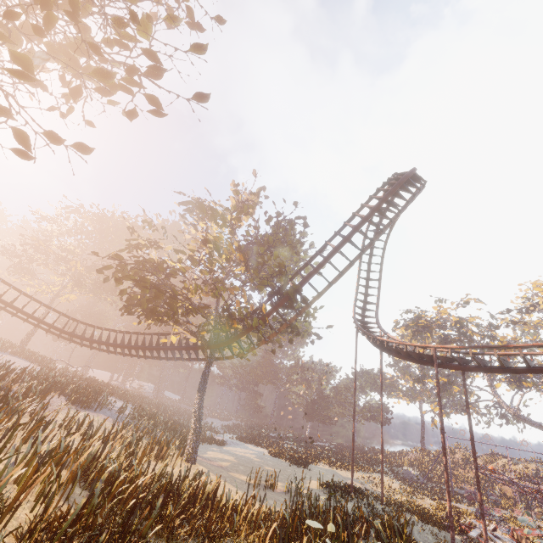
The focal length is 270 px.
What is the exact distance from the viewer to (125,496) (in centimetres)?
725

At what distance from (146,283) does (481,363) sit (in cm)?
1805

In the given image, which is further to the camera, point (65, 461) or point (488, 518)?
point (488, 518)

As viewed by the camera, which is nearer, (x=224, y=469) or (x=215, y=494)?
(x=215, y=494)

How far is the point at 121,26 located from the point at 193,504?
42.9 ft

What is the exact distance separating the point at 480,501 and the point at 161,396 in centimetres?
6629

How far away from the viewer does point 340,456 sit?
37.7 metres

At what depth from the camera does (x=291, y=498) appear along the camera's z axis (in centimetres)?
1591

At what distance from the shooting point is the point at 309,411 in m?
55.9

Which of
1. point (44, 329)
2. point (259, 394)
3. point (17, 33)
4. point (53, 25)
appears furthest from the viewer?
point (259, 394)

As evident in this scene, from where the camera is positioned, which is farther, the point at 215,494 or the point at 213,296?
the point at 213,296

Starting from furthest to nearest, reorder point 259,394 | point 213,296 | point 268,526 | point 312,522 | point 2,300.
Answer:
point 259,394 → point 2,300 → point 213,296 → point 268,526 → point 312,522

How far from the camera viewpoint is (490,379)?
43.4 meters

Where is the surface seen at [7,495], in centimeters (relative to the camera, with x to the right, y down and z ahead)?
(-591, 500, 607)

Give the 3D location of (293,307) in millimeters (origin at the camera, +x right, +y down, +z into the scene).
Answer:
(1336, 2227, 16766)

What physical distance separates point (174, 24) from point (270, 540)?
50.9ft

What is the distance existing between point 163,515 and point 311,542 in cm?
541

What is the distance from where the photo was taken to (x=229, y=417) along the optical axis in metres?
66.1

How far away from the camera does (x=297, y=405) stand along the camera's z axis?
7756cm

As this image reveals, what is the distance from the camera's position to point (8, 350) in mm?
36156

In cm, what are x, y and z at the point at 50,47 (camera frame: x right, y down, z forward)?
(-434, -439, 534)

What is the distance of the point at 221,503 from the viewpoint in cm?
998

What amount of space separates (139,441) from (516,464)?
51.7m
